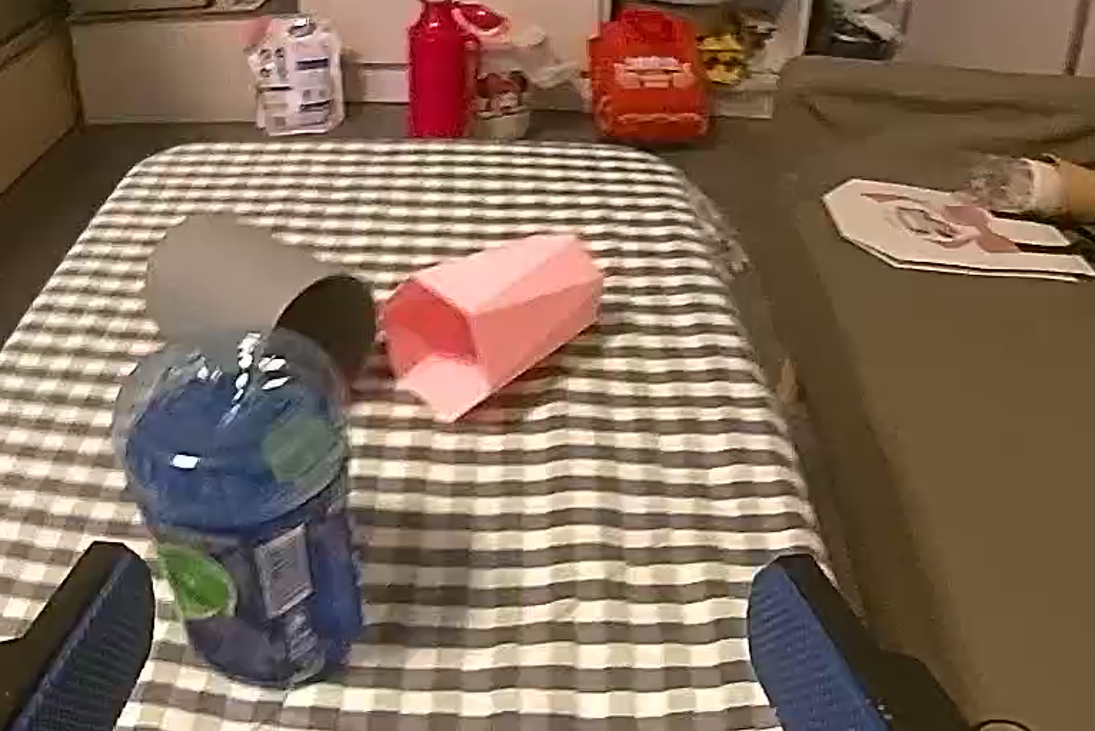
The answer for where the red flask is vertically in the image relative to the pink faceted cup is up.
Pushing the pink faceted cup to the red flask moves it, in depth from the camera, farther
